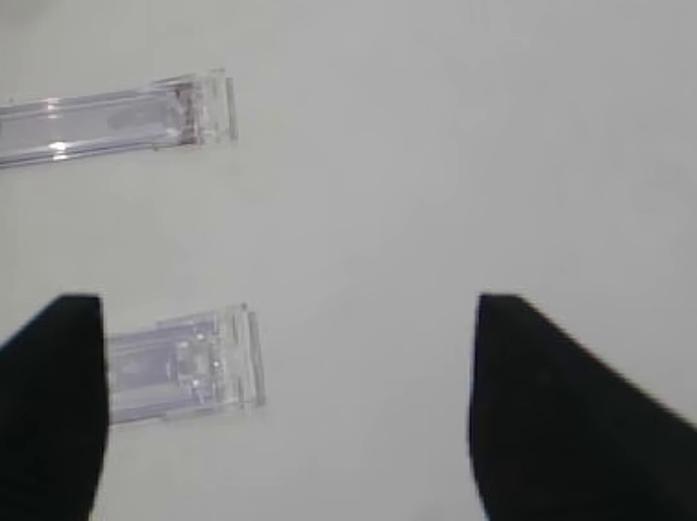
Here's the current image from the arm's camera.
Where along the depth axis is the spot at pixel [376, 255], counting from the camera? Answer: Approx. 0.350 m
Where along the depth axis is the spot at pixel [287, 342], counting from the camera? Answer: Approx. 0.330 m
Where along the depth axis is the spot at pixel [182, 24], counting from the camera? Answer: Approx. 0.419 m
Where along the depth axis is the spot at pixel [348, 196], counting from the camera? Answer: Approx. 0.365 m
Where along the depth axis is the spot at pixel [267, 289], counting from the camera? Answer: Approx. 0.341 m
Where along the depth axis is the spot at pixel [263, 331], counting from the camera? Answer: Approx. 0.332 m
